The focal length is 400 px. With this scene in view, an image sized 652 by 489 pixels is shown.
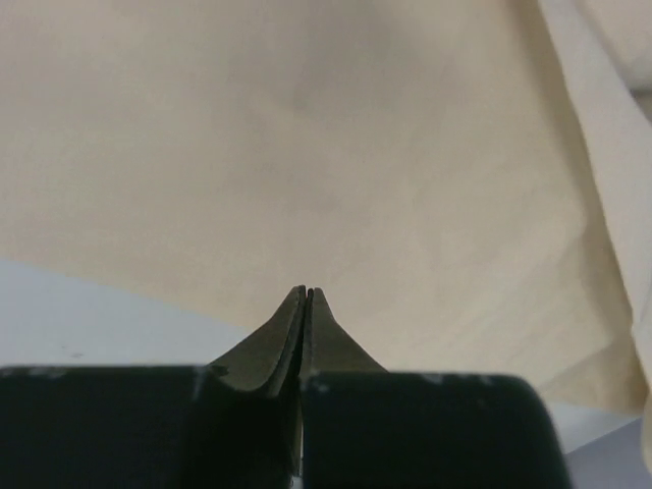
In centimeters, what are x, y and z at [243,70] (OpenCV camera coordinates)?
(-3.6, -8.1, 18.2)

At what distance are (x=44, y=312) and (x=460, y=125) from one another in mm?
286

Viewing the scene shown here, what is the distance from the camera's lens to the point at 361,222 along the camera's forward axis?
256mm

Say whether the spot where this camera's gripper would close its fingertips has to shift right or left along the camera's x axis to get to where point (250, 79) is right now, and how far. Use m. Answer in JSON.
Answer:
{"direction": "left", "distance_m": 0.029}

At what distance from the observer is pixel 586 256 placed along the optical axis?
321 mm

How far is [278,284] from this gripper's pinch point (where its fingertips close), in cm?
13.5

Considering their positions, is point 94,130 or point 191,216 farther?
point 191,216

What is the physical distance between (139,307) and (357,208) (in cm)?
16.3

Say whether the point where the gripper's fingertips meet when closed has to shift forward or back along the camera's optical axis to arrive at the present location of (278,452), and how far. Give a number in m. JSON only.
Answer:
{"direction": "back", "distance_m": 0.087}

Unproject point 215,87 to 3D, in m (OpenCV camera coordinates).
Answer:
(-0.050, -0.075, 0.184)

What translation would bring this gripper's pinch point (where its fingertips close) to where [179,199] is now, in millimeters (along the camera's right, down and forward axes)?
(-75, -45, 72)

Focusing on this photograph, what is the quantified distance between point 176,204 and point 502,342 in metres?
0.331

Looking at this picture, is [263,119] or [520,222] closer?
[263,119]

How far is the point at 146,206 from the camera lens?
22.1 centimetres

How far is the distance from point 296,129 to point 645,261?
1.070 ft

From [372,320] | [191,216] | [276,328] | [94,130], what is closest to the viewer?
[276,328]

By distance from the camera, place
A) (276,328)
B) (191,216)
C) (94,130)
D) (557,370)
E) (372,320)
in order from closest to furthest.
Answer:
1. (276,328)
2. (94,130)
3. (191,216)
4. (372,320)
5. (557,370)

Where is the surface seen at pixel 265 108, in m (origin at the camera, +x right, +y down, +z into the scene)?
(-0.029, -0.069, 0.196)

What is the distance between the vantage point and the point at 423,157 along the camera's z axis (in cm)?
23.0

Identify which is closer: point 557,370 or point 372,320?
point 372,320

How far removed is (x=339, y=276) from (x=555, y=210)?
6.24 inches

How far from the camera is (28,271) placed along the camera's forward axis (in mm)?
237

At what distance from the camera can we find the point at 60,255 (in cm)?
23.3

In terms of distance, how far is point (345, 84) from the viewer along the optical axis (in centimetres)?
19.4

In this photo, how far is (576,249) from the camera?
0.311 meters

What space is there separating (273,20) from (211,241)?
129 millimetres

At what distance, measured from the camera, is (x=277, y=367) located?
76mm
